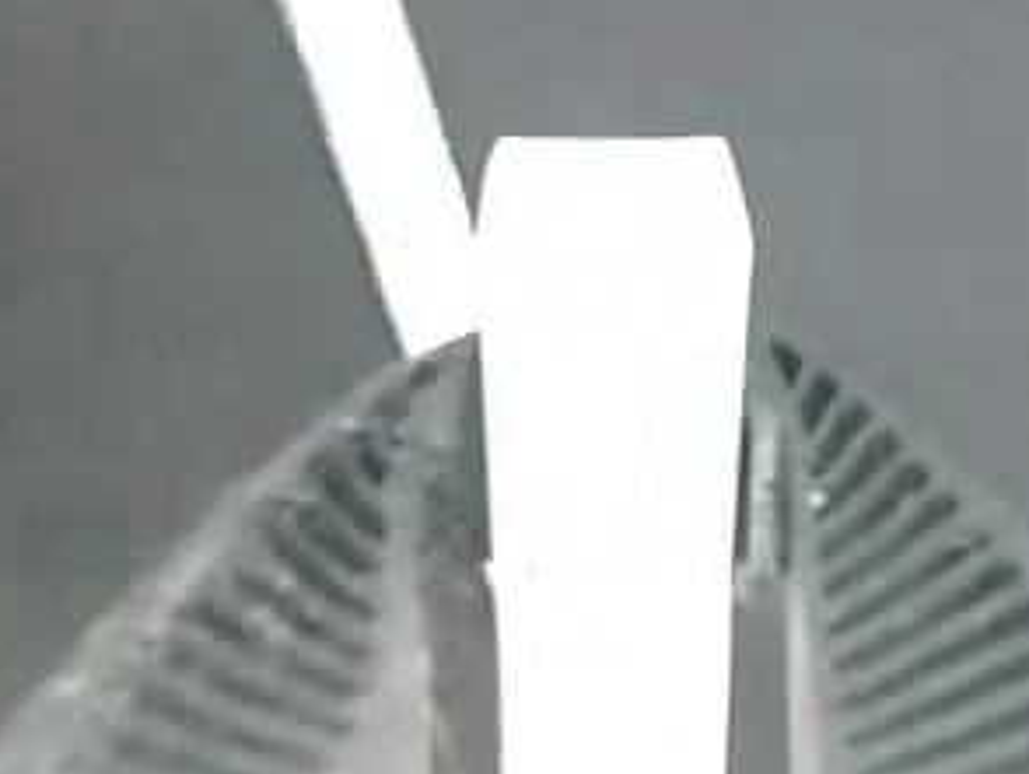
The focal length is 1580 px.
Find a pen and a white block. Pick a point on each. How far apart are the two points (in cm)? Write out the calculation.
Pen: pixel (344, 36), depth ≈ 23.9 cm
White block: pixel (614, 579), depth ≈ 12.6 cm
Offset in the image plane ≈ 7.2 cm
Depth offset = 23.9 − 12.6 = 11.3 cm
Total distance = √(offset in the image plane² + depth offset²) = √(7.2² + 11.3²) = 13.4 cm
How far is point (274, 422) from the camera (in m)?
0.23
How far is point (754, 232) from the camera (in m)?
0.26
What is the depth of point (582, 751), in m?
0.13
